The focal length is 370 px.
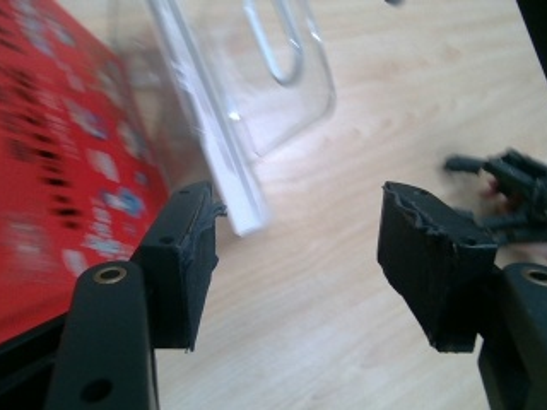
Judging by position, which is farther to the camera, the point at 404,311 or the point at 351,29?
the point at 351,29

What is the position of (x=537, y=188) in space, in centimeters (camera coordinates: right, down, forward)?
(27.3, -1.7, 39.1)

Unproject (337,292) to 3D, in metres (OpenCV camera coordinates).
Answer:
(0.063, 0.087, 0.368)

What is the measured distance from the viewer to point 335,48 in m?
0.418

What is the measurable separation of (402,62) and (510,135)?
19.7cm

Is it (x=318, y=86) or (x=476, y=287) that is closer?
(x=476, y=287)

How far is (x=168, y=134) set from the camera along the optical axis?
0.323 m

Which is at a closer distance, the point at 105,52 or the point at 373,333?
the point at 105,52

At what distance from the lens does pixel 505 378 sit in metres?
0.068

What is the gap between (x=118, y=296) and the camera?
2.53 inches

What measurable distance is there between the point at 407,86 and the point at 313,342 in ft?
1.045

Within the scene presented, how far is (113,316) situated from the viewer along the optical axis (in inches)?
2.34

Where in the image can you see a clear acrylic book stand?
[258, 77]

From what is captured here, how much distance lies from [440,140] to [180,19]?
36.1 centimetres

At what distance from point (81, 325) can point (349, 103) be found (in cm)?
39.6

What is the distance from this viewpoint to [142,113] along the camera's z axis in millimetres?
317

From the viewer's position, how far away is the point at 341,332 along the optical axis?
362mm

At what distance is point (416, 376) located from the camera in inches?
15.35

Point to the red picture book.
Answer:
(4, 144)
